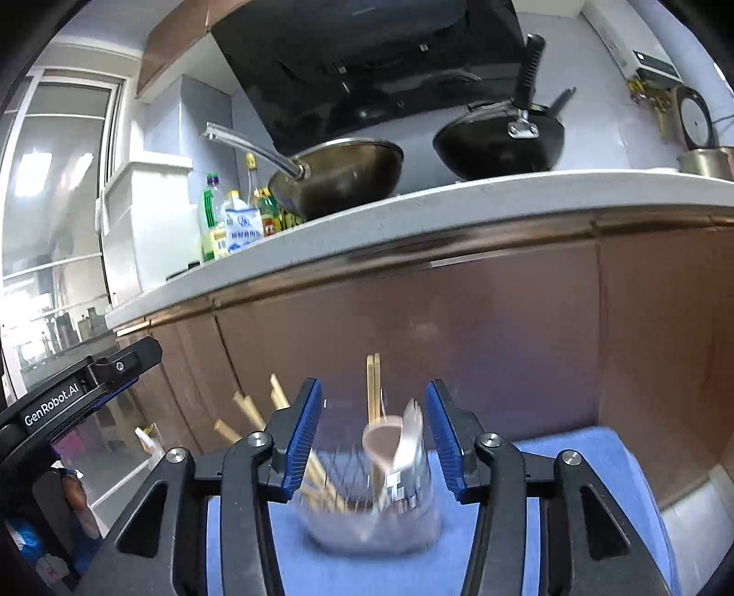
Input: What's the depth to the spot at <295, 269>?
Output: 35.1 cm.
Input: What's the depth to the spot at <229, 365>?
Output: 43.0 cm.
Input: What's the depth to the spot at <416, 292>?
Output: 32.1 cm.
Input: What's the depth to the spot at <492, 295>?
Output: 30.0 cm.
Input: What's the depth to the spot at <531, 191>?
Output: 25.0 cm.
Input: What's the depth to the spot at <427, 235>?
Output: 29.9 cm.
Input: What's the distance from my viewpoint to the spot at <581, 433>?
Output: 28.4 cm.
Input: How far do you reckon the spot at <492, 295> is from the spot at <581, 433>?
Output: 24.0 cm.
